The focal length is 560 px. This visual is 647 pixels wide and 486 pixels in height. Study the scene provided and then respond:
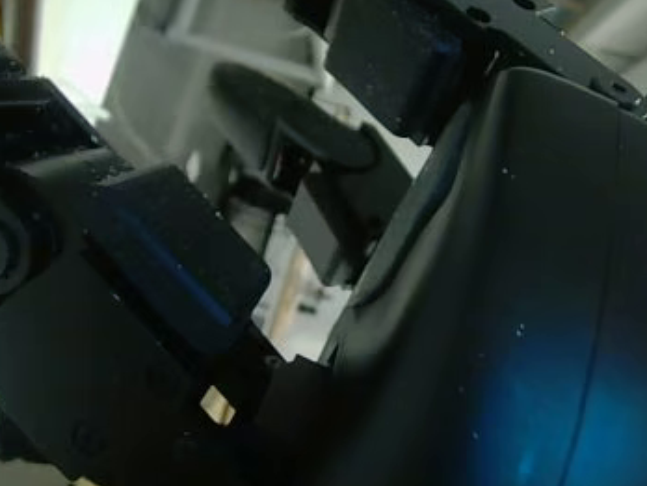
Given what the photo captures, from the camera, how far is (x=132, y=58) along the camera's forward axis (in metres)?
2.55

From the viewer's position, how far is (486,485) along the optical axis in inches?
2.16

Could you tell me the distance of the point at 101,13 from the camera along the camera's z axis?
0.52 metres

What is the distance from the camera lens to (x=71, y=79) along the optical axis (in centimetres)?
50.1

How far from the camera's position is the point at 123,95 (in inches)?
101.74
